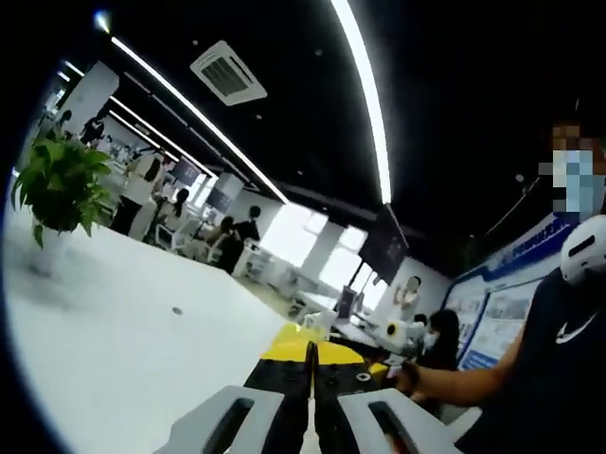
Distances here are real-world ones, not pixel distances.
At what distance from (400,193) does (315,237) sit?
9.797ft

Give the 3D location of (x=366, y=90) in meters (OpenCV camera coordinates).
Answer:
(0.439, -1.283, 1.231)

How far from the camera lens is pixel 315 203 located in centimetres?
527.5

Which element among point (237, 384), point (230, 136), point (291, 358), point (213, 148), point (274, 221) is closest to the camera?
point (291, 358)

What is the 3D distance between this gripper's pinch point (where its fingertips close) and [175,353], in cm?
43.2

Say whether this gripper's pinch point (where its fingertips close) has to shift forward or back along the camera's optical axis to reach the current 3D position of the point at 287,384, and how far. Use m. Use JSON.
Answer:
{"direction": "back", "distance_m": 0.061}

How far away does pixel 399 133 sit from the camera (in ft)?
6.265

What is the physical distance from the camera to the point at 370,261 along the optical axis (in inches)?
44.22

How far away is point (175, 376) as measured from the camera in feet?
0.882

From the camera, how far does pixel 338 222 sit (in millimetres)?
5569

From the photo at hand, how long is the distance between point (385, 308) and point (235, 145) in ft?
16.150

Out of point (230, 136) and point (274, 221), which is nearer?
point (230, 136)

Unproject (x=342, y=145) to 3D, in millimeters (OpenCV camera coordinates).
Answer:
(432, -1517, 2708)

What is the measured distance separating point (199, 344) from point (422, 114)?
234.6 centimetres

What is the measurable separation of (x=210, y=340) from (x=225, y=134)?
412.9cm

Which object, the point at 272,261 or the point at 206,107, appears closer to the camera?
the point at 206,107

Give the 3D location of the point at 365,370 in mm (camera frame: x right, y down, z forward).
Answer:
(21, 51, 69)

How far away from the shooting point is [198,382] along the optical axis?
299mm

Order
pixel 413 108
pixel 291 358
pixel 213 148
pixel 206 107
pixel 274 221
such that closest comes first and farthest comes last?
1. pixel 291 358
2. pixel 413 108
3. pixel 206 107
4. pixel 213 148
5. pixel 274 221

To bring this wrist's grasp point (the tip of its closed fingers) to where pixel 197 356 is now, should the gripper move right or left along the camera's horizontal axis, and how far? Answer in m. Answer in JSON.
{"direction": "left", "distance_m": 0.286}

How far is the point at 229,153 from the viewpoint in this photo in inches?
195.49

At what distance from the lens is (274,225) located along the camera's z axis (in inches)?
239.28

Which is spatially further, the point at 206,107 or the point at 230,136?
the point at 230,136

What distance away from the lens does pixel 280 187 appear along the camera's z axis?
540.8 centimetres

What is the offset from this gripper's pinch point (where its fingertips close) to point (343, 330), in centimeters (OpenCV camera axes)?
(17.4, 43.1, 94.8)

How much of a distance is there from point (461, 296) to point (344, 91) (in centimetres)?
367.8

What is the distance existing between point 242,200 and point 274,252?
2.474m
